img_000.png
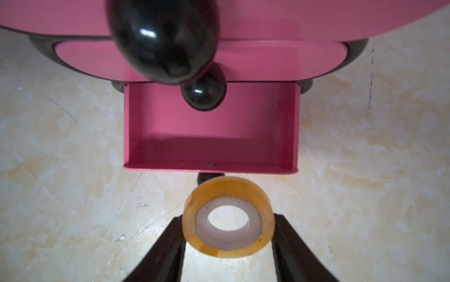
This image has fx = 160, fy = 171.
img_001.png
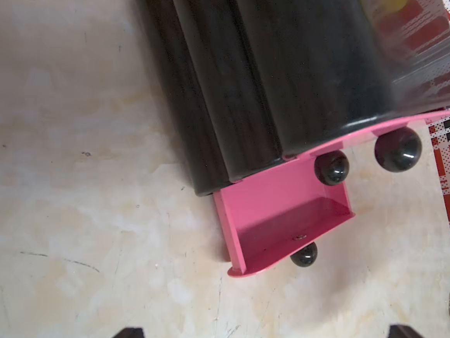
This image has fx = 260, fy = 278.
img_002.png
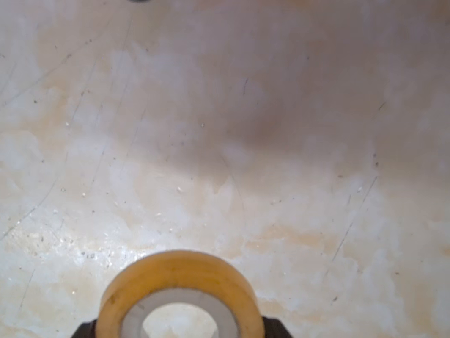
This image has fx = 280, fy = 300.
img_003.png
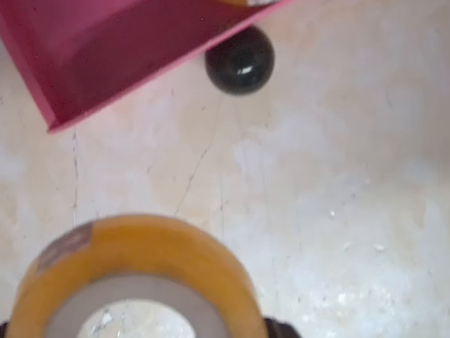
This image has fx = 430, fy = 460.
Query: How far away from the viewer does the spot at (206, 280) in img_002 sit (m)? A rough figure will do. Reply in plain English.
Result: 0.08 metres.
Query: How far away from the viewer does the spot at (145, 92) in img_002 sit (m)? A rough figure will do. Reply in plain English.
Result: Its depth is about 0.17 metres.
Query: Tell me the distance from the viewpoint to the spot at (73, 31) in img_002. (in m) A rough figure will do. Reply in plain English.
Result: 0.16 metres from the camera.
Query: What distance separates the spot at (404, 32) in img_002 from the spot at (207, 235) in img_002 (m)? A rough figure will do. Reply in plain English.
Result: About 0.16 metres.
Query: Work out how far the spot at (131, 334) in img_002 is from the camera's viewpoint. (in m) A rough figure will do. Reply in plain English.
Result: I'd estimate 0.08 metres.
